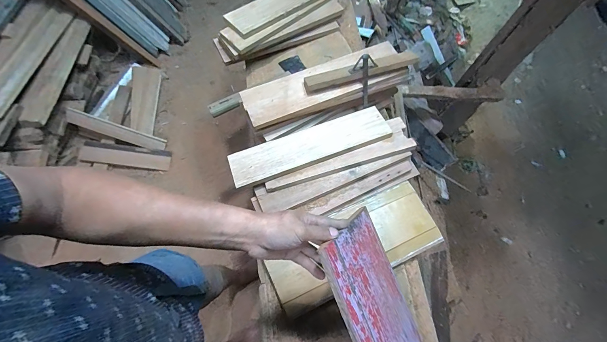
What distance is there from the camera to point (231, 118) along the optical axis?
1.568 metres

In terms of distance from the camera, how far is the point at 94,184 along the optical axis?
335 millimetres

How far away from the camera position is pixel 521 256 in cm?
154.3

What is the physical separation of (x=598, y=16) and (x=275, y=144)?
79.56 inches

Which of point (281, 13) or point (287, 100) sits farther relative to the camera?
point (281, 13)

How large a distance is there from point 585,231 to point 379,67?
1.607m

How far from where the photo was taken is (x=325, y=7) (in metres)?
1.008

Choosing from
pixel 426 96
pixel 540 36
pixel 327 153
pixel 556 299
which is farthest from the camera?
pixel 556 299

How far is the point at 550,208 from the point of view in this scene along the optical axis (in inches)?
64.25

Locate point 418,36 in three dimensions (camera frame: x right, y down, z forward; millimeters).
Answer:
(674, -791, 1691)

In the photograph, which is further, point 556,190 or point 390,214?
point 556,190

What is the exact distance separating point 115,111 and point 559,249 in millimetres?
2556

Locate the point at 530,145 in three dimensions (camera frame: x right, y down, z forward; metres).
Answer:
(1.400, -0.159, 1.776)

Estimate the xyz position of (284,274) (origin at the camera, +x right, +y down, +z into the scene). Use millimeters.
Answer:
(-47, 251, 700)

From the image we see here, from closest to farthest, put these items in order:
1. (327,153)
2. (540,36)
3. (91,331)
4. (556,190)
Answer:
(91,331) < (327,153) < (540,36) < (556,190)

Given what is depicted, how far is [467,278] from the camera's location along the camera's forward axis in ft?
4.689

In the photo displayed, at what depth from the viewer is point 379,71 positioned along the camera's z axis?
790 millimetres

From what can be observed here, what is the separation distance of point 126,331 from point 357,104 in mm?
731

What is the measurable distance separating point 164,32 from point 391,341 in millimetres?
1927

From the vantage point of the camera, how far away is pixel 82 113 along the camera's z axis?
1440 millimetres

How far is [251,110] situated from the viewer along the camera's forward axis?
77.1cm

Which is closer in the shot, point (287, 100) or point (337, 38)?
point (287, 100)

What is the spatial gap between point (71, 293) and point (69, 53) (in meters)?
1.574
